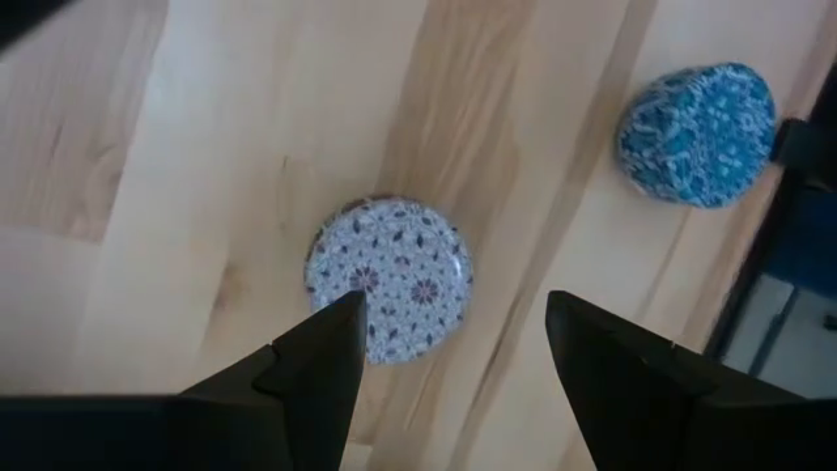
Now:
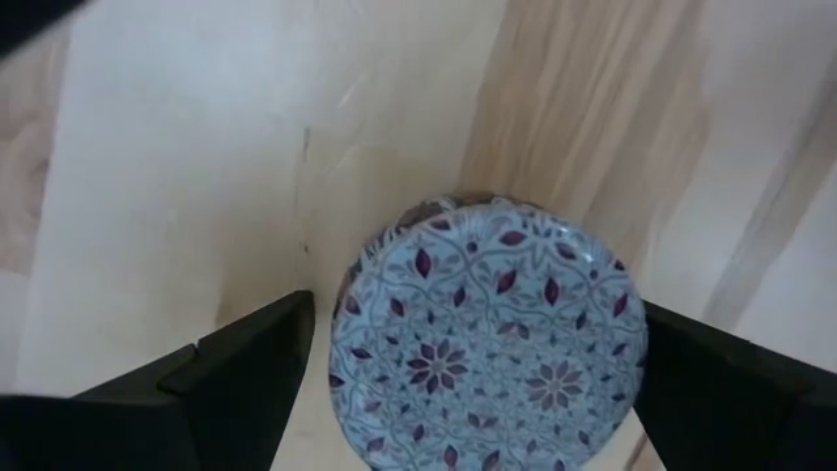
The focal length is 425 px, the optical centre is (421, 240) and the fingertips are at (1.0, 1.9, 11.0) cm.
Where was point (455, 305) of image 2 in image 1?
[373, 247]
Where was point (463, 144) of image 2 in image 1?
[378, 166]
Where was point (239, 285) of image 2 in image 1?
[242, 248]
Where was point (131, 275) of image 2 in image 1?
[170, 244]
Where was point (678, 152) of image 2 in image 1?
[504, 174]
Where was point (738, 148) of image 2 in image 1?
[538, 175]
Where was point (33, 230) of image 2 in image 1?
[106, 217]
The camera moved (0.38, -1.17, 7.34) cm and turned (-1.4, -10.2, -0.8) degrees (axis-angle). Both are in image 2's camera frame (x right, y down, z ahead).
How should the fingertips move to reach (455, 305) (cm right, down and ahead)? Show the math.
Same point in image 1: (373, 247)
Lens distortion: small
Without the rotation = (373, 247) rotated by (1.4, 10.2, 0.8) degrees = (449, 236)
Shift in y = 236 - 305 = -69 px
Pixels from centre = 236 - 240 = -4 px
Depth = (focal length · move down - pixels from centre · move ahead) / shift = (425 · (-1.17) - (-4) · 7.34) / (-69) = (-497.25 - (-29.36)) / (-69) = -467.89 / (-69) = 6.8 cm
Right of the camera = (x - centre x) · depth / focal length = (455 - 421) · 6.8 / 425 = 0.5 cm
Down from the camera = (y - centre y) · depth / focal length = (305 - 240) · 6.8 / 425 = 1.0 cm
From the fingertips = (right, down, depth) - fingertips = (0.5, 1.0, 6.8) - (1.0, 1.9, 11.0) = (-0.5, -0.9, -4.2) cm
Is that point where the fingertips would close? no
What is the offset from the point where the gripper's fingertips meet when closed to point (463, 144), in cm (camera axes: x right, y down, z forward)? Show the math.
Same point in image 1: (378, 166)
Lens distortion: small, but the point shifts too little to triangulate reliably
Depth ≈ 10.6 cm
Right of the camera = (x - centre x) · depth / focal length = (463 - 421) · 10.6 / 425 = 1.0 cm
Down from the camera = (y - centre y) · depth / focal length = (144 - 240) · 10.6 / 425 = -2.4 cm
From the fingertips = (right, down, depth) - fingertips = (1.0, -2.4, 10.6) - (1.0, 1.9, 11.0) = (0.0, -4.3, -0.4) cm
Is that point where the fingertips would close? no
